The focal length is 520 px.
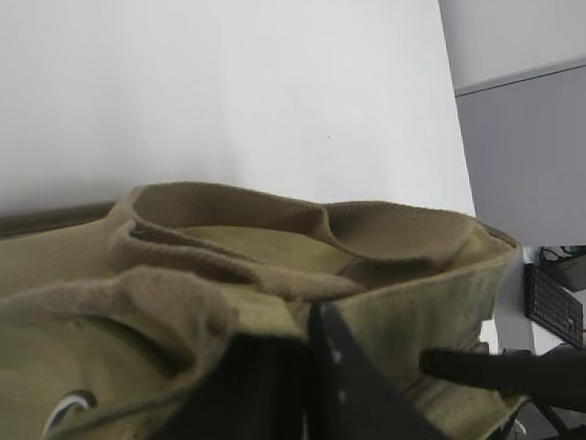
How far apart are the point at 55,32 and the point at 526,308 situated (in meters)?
1.271

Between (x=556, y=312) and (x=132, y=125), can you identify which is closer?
(x=132, y=125)

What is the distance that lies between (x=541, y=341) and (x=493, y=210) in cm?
40.0

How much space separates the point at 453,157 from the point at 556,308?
0.927 m

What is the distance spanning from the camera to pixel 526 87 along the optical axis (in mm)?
1115

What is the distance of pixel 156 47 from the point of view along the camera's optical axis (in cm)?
33.0

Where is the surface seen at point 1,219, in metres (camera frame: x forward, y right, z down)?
(0.254, -0.143, 0.000)

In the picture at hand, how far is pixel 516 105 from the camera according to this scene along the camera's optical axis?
112.3 cm

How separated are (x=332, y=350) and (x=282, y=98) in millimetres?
348

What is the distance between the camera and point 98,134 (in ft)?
0.970

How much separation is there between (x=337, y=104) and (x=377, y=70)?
0.296ft

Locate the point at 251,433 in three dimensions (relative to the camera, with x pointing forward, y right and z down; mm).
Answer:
(70, -5, 28)

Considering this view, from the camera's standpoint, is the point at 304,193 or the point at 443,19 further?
the point at 443,19

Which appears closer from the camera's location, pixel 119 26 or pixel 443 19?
pixel 119 26

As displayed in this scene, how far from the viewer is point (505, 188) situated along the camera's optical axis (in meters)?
1.154

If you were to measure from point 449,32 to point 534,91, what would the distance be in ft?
1.564

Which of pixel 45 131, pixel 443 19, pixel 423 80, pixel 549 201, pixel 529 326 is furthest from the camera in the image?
pixel 529 326

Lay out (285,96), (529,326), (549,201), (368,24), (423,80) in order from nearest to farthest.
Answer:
(285,96), (368,24), (423,80), (549,201), (529,326)

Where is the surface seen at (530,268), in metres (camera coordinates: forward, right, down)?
(1.291, 0.581, 0.119)

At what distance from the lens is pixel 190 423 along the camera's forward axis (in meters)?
0.072

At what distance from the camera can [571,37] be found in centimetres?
66.3

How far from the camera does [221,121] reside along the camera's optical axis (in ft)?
1.206

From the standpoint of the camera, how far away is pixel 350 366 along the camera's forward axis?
8.9 cm
